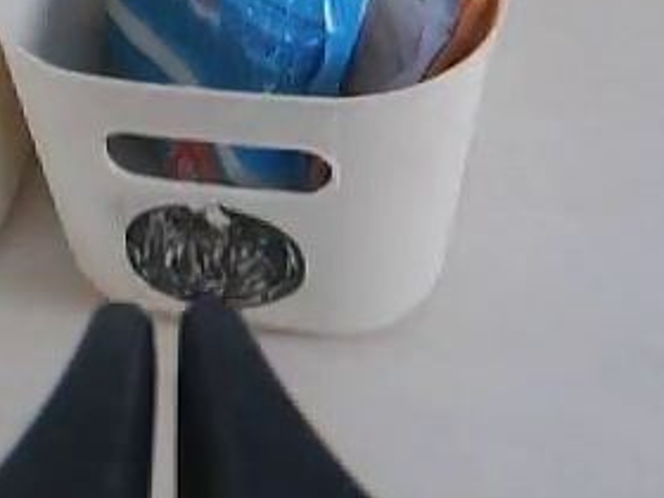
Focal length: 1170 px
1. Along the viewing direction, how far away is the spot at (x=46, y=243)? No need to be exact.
52 centimetres or so.
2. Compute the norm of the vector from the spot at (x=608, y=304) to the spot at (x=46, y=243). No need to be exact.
24 centimetres
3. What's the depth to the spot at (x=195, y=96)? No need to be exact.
Depth: 36 centimetres.
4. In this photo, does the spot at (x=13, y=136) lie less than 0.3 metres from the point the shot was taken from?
no
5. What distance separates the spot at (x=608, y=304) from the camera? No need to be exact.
Close to 49 centimetres.
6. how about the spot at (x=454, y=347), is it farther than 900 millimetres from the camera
no
